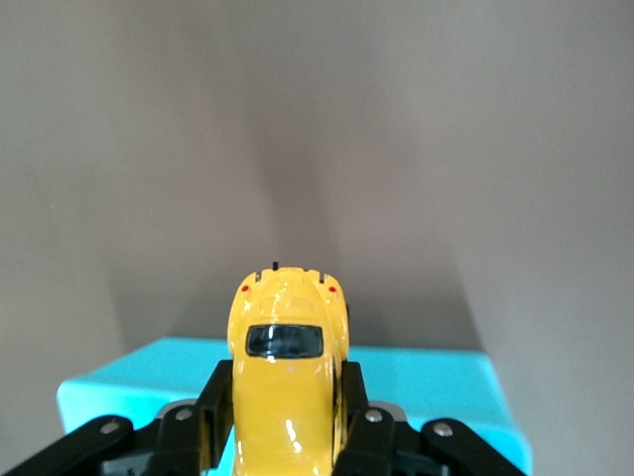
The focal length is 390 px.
Which sits in front relative to the camera, the beetle car near <286, 376> or the bin near <435, 376>? -> the beetle car
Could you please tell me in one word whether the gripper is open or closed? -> Closed
Estimate the true distance between the bin near <435, 376> and the beetle car near <286, 376>. -> about 16.4 cm
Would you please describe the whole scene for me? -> A shiny yellow toy car with a dark rear window is held between two black gripper fingers. Behind and beneath it is a bright turquoise object with rounded corners, resting against a plain grey surface. Soft shadows fall across the grey surface.
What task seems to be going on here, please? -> Picking up or placing a toy car
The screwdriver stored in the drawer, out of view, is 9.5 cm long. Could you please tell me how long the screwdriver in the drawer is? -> The screwdriver in the drawer is 9.5 cm long.
